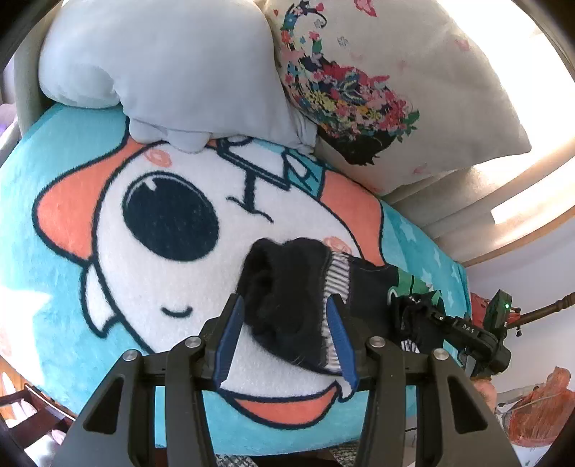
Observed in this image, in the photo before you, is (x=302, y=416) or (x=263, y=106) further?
(x=263, y=106)

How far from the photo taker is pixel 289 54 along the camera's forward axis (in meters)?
0.17

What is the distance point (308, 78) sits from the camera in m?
0.19

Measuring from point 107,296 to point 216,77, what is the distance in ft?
0.73

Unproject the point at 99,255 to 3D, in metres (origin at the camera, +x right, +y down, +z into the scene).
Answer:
(-0.163, 0.011, 0.143)

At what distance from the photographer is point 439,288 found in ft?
1.37

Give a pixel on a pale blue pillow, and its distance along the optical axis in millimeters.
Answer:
[161, 72], 136 millimeters

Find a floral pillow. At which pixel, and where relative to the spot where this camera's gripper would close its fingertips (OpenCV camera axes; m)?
[377, 89], offset (0.091, -0.184, 0.034)

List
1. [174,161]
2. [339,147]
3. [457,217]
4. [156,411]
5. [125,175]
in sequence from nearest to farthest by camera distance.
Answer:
[156,411], [125,175], [174,161], [339,147], [457,217]

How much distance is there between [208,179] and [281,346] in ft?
0.61

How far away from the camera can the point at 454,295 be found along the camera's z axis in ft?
1.54

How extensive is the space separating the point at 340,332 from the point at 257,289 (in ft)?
0.39

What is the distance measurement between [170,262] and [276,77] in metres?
0.23

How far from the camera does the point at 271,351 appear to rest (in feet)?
0.62

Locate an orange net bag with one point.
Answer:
[539, 406]

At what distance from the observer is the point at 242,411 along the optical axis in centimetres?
15.8

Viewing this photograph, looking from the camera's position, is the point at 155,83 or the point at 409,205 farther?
the point at 409,205

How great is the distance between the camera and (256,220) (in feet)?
0.78

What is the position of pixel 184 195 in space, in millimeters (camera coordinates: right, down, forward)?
(-102, -48, 206)

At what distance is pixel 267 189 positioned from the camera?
25.9cm

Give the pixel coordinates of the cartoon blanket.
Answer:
[54, 251]
